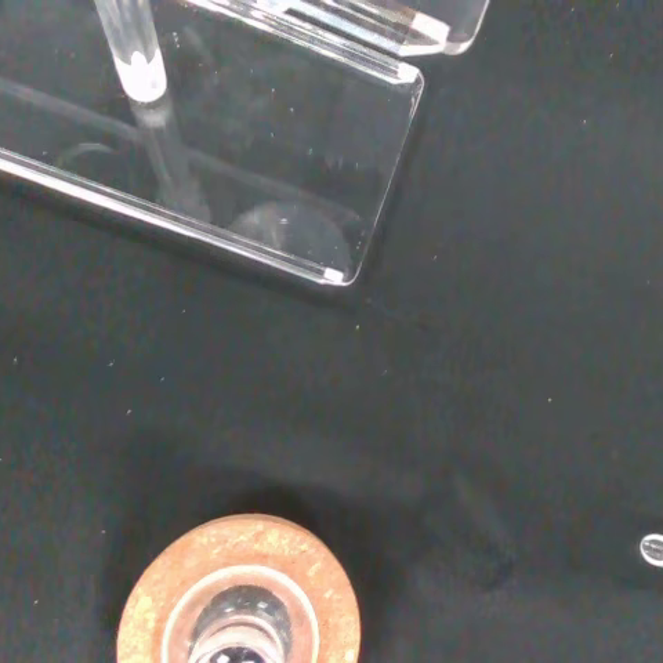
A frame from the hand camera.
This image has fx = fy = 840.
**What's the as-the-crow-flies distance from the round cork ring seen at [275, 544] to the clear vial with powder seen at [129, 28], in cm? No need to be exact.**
18 centimeters

